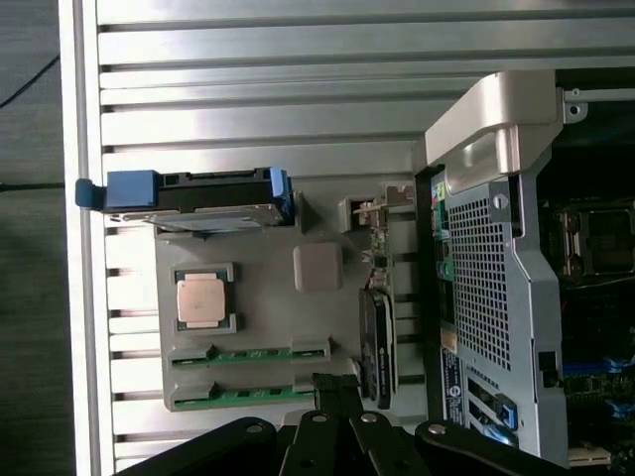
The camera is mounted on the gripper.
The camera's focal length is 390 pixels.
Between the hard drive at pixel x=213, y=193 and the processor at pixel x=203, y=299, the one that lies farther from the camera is the processor.
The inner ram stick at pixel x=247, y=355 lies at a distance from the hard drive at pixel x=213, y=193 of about 18.5 centimeters.
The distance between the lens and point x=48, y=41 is 124.7 centimeters.
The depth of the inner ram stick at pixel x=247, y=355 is 35.6 centimeters.
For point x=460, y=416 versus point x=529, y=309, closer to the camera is point x=529, y=309.
